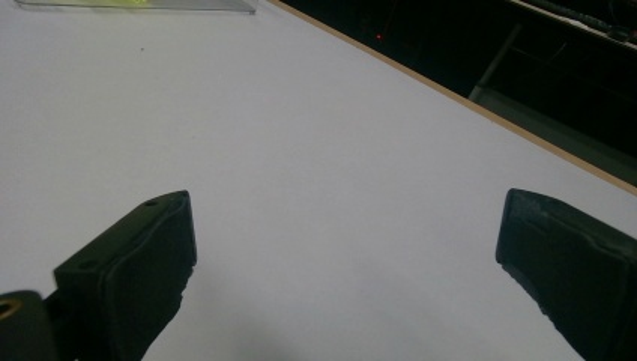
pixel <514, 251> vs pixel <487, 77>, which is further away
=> pixel <487, 77>
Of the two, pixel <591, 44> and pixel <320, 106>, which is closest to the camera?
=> pixel <320, 106>
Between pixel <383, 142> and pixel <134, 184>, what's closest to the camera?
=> pixel <134, 184>
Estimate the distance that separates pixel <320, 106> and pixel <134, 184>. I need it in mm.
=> 168mm
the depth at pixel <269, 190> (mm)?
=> 192mm
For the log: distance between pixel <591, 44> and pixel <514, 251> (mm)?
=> 1197mm
